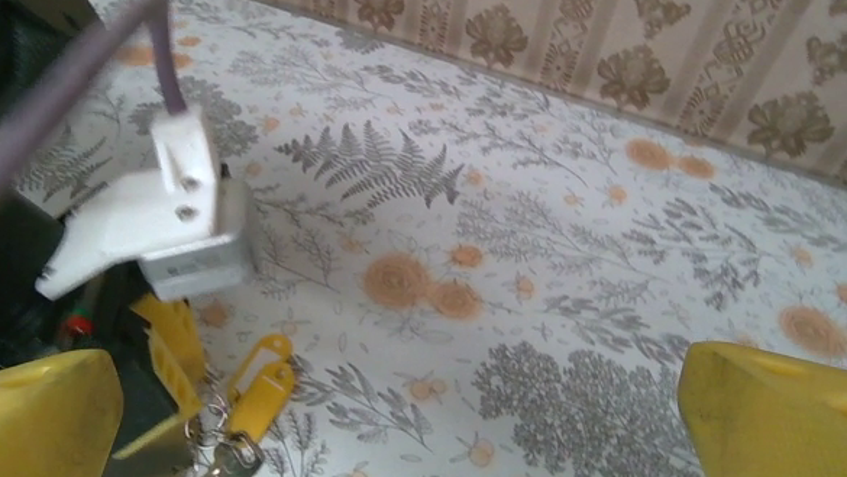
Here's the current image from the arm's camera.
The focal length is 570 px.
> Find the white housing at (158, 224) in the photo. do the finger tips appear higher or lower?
Lower
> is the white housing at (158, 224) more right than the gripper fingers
No
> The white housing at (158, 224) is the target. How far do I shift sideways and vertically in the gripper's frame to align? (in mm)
84 mm to the left, 35 mm down
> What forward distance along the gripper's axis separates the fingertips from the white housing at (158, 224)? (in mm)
About 104 mm
